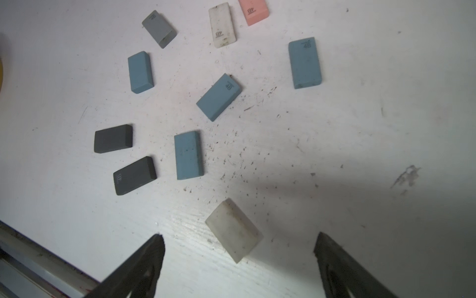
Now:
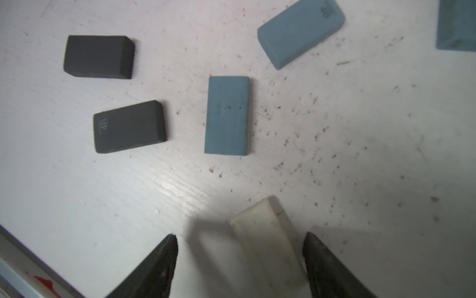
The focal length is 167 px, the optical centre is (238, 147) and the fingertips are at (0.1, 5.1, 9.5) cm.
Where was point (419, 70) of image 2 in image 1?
[288, 102]
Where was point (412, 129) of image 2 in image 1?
[292, 136]
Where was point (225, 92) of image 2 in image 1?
[183, 142]
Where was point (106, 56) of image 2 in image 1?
[117, 138]
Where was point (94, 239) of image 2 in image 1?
[120, 252]
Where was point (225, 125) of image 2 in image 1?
[186, 161]
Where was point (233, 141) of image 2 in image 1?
[192, 169]
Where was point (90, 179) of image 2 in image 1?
[115, 213]
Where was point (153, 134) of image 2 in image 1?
[148, 176]
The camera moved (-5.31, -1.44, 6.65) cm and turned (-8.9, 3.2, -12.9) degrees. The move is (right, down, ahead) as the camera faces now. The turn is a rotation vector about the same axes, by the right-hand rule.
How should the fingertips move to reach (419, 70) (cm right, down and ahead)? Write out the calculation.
In image 1: (288, 102)
Lens distortion: small
With the camera's turn undone = (288, 102) rotated by (8.9, -3.2, 12.9) degrees = (292, 86)
Disparity in x = 292 - 419 = -127 px
Pixels from centre = 292 - 238 = 54 px
Depth = (focal length × move right - pixels from centre × move ahead) / disparity = (167 × (-5.31) - 54 × 6.65) / (-127) = (-886.77 - 359.1) / (-127) = -1245.87 / (-127) = 9.8 cm
Right of the camera ≈ 10.7 cm
Down from the camera ≈ -4.3 cm
From the fingertips = (right, down, depth) - fingertips = (10.7, -4.3, 9.8) - (0.1, 5.1, 9.5) = (10.6, -9.4, 0.3) cm
Between the fingers? no
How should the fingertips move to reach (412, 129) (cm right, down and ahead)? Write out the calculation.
In image 1: (292, 136)
Lens distortion: small
With the camera's turn undone = (292, 136) rotated by (8.9, -3.2, 12.9) degrees = (287, 122)
Disparity in x = 287 - 412 = -125 px
Pixels from centre = 287 - 238 = 49 px
Depth = (focal length × move right - pixels from centre × move ahead) / disparity = (167 × (-5.31) - 49 × 6.65) / (-125) = (-886.77 - 325.85) / (-125) = -1212.62 / (-125) = 9.7 cm
Right of the camera = (x - centre x) × depth / focal length = (412 - 238) × 9.7 / 167 = 10.1 cm
Down from the camera = (y - centre y) × depth / focal length = (129 - 147) × 9.7 / 167 = -1.0 cm
From the fingertips = (right, down, depth) - fingertips = (10.1, -1.0, 9.7) - (0.1, 5.1, 9.5) = (10.0, -6.1, 0.2) cm
Between the fingers? no
